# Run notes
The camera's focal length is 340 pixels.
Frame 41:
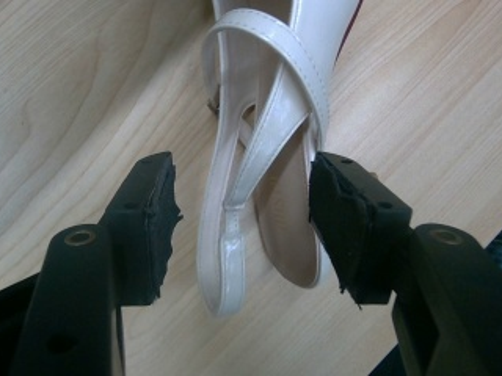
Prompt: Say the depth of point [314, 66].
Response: 13 centimeters

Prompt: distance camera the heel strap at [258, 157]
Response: 14 centimeters

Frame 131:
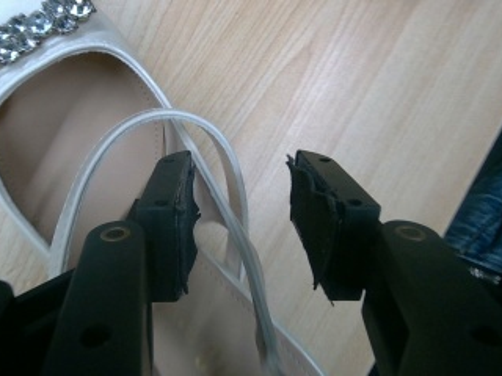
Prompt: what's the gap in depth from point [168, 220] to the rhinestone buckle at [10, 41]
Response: 4 centimeters

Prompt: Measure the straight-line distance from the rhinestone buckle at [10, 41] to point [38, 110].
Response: 3 centimeters

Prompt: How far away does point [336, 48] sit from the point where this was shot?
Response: 18 centimeters

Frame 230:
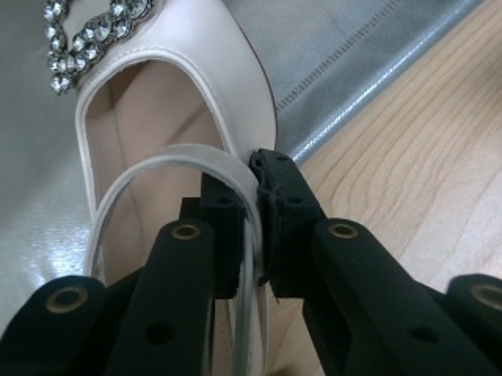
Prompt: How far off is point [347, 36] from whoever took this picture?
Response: 17 centimeters

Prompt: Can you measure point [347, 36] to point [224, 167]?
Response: 11 centimeters

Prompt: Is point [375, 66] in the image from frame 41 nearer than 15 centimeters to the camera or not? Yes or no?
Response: No

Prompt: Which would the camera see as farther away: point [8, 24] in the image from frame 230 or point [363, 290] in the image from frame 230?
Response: Point [8, 24] in the image from frame 230

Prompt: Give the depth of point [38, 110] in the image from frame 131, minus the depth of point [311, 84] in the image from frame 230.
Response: -3 centimeters

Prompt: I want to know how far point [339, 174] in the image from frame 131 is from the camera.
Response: 10 centimeters

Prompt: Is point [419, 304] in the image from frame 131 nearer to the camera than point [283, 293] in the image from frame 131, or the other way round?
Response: Point [419, 304] in the image from frame 131

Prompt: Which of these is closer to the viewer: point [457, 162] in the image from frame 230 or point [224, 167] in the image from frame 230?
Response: Point [224, 167] in the image from frame 230

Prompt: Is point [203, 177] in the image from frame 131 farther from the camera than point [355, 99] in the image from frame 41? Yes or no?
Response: No

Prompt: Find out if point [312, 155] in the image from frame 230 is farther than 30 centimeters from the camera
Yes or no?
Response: No

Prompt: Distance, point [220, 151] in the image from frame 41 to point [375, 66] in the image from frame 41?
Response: 11 centimeters

